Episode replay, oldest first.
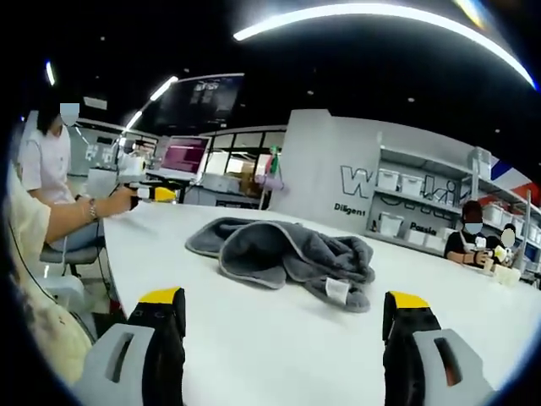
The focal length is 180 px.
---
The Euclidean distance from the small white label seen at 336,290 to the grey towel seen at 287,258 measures 108 mm.
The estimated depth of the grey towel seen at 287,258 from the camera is 295 mm.
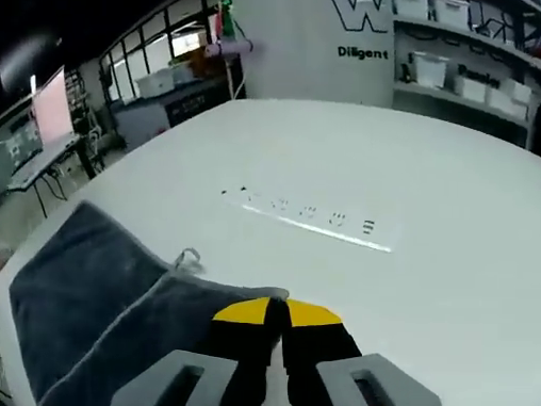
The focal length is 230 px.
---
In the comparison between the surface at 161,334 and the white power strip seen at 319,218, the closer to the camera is the surface at 161,334.
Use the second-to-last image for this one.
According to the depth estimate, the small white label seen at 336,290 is 208 mm from the camera.
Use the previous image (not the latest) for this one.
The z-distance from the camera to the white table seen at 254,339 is 136 mm.
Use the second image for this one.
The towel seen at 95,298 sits 204 mm from the camera.
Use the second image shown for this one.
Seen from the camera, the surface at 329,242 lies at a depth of 259 mm.
